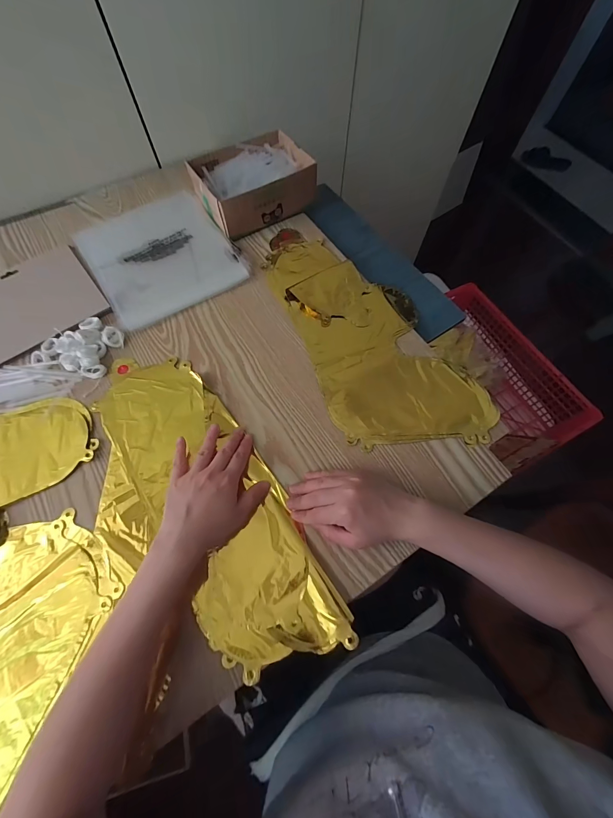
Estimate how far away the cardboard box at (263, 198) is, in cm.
54.8
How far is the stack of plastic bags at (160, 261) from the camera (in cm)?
52.7
